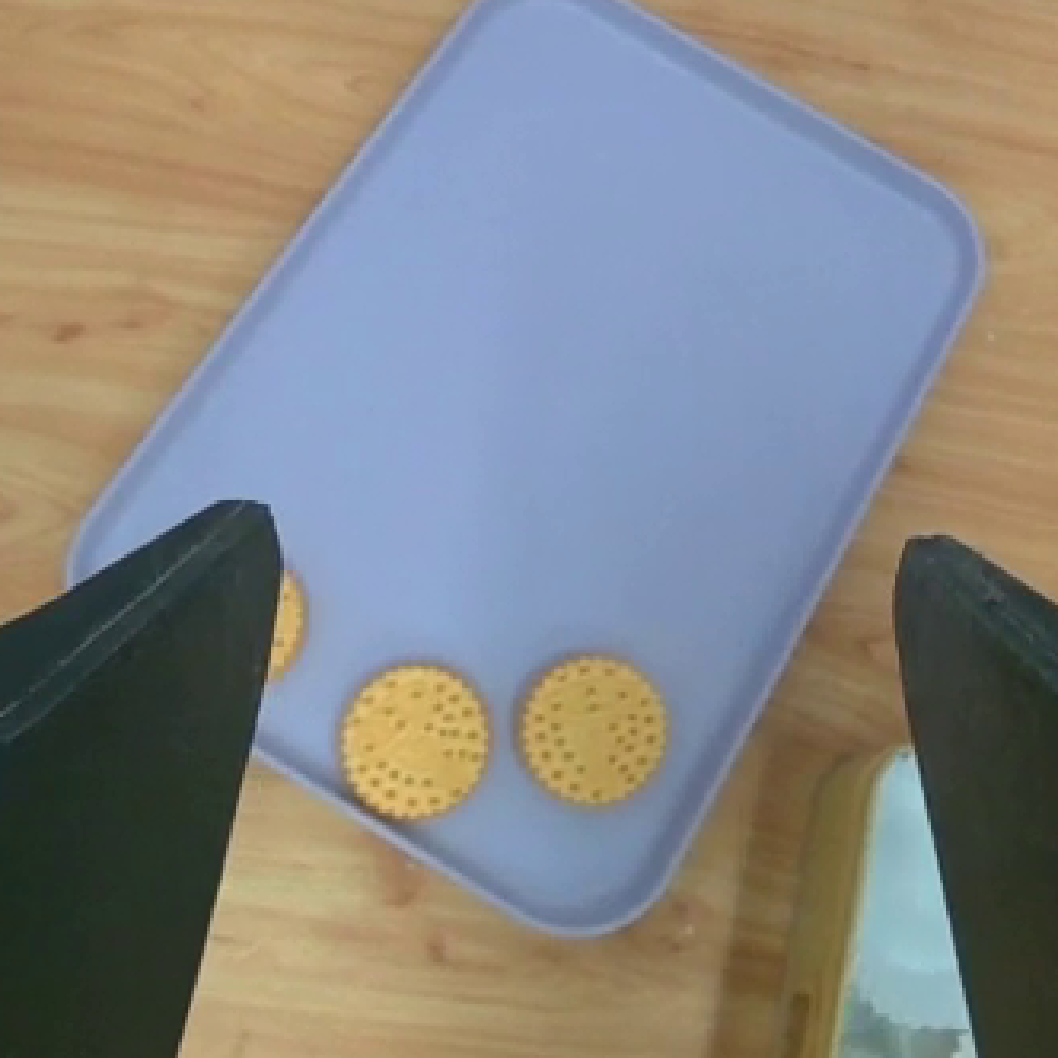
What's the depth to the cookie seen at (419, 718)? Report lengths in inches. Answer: About 17.3 inches.
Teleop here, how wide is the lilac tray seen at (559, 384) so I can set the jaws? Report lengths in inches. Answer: About 8.8 inches.
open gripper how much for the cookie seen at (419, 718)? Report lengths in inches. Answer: About 1.9 inches.
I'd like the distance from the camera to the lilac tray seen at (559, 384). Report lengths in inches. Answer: About 19.3 inches.
